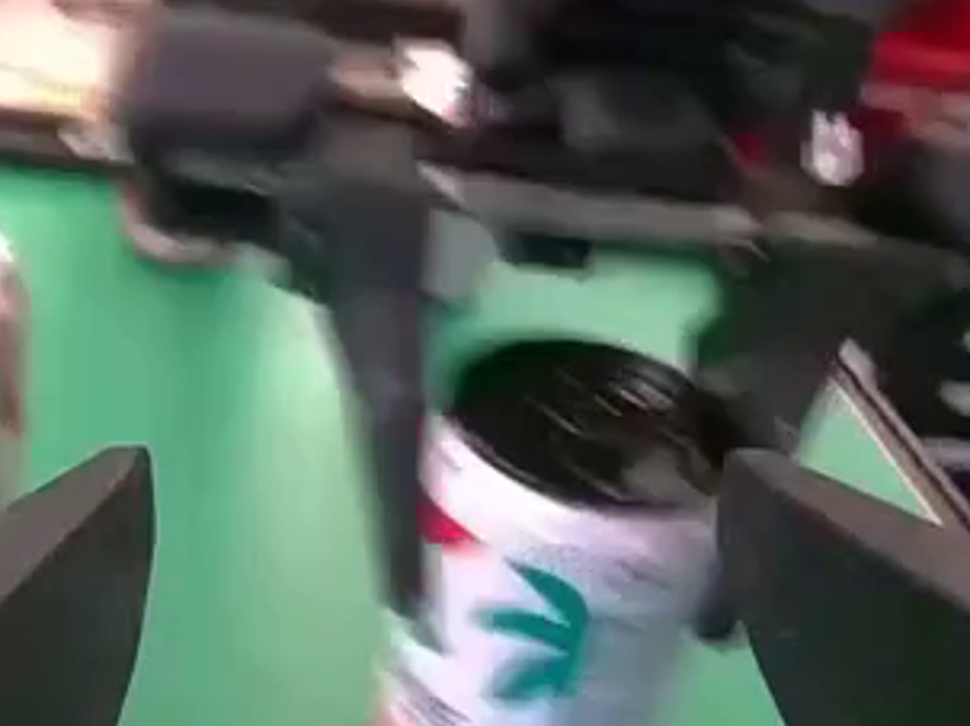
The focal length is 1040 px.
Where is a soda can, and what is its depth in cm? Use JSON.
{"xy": [571, 529], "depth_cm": 17.0}
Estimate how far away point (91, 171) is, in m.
0.643
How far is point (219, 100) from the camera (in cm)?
18.5
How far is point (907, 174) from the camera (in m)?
0.196
